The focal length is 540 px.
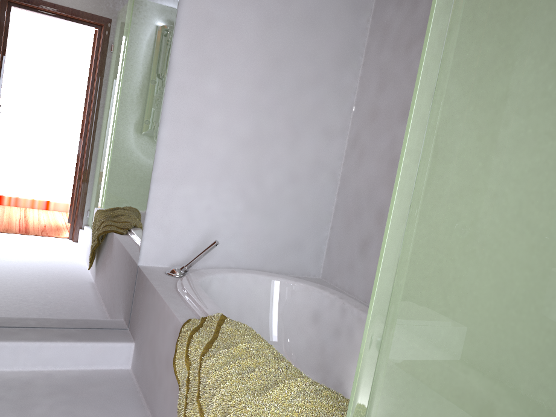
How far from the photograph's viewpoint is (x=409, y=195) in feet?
3.24

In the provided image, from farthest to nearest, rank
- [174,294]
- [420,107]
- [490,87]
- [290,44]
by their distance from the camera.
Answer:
[290,44], [174,294], [420,107], [490,87]

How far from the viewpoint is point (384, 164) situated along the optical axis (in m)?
2.68

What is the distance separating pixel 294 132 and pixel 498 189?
2096mm

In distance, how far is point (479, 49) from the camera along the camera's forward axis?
0.88 meters

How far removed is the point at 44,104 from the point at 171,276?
36.9 inches

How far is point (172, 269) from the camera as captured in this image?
8.35 feet

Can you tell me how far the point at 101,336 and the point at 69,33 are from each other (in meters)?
1.36

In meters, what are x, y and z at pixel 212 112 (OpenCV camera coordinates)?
(-0.32, -0.47, 2.65)

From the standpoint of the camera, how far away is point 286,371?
1.49 m

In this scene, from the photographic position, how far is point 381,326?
1.01 metres

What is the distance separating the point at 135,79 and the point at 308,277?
1409 millimetres

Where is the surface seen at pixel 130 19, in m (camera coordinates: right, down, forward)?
(-0.66, -0.84, 2.40)

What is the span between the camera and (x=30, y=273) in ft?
7.84

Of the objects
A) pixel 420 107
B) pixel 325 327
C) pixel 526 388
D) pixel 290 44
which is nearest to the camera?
pixel 526 388

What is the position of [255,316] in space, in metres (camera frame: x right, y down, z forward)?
(-0.12, 0.55, 2.71)

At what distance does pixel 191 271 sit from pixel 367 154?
3.59 feet

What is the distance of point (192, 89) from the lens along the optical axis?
259 centimetres

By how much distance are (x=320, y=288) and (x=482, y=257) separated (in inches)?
74.5

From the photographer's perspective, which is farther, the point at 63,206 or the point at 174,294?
the point at 63,206

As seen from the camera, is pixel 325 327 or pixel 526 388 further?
pixel 325 327

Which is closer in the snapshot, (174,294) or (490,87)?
(490,87)

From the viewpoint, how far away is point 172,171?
261cm
